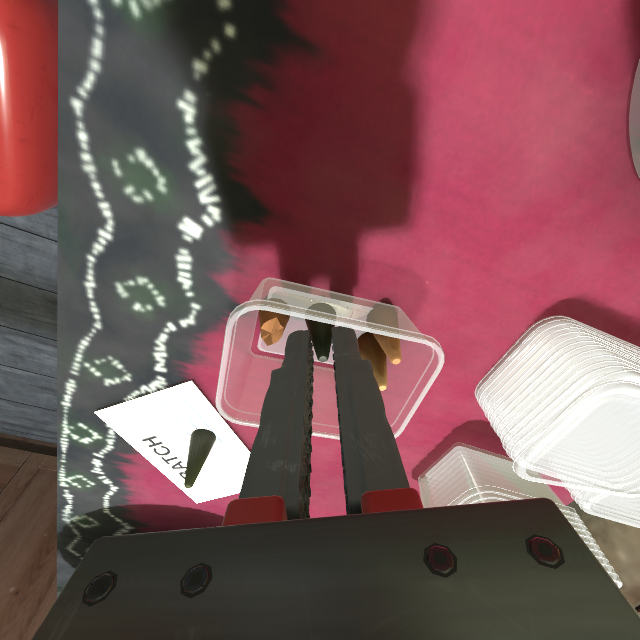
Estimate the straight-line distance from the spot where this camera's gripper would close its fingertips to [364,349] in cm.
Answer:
3.0

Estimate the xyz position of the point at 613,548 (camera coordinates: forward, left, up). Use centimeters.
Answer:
(29.9, -26.7, -20.8)

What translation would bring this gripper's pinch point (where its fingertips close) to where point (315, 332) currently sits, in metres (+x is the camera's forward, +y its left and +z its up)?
(-0.002, 0.003, 0.005)

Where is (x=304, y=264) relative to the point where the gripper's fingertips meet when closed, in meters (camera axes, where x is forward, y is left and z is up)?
(0.003, 0.009, 0.041)

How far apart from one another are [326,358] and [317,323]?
0.022 meters

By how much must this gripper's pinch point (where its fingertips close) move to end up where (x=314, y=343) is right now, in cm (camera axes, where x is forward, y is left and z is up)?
(-0.6, 0.4, 0.0)

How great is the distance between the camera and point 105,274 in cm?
17.0

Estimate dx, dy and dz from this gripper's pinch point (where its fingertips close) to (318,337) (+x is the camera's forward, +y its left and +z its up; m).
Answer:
(-0.006, 0.002, 0.003)

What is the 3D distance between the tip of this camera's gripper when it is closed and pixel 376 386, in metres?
0.061

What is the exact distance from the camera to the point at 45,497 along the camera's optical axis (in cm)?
122.9

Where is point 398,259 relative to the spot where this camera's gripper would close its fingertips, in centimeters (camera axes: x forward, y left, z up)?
(0.3, -3.9, 4.3)

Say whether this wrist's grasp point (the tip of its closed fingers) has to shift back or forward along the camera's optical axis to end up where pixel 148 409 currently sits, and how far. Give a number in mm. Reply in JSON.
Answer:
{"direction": "forward", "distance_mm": 55}

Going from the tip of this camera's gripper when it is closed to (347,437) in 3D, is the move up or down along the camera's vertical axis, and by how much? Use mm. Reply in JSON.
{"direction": "down", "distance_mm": 20}

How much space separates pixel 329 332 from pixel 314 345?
11mm

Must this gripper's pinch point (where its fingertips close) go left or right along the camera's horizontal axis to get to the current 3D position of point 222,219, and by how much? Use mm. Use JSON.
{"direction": "left", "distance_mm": 48}

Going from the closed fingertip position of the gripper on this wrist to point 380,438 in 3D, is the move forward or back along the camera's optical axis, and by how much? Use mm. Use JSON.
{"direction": "back", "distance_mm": 80}

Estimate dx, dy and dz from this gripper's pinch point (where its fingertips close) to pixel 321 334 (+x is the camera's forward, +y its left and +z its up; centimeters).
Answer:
(-0.5, 0.0, 0.5)

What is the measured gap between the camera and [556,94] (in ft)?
0.438

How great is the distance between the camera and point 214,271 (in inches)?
6.75
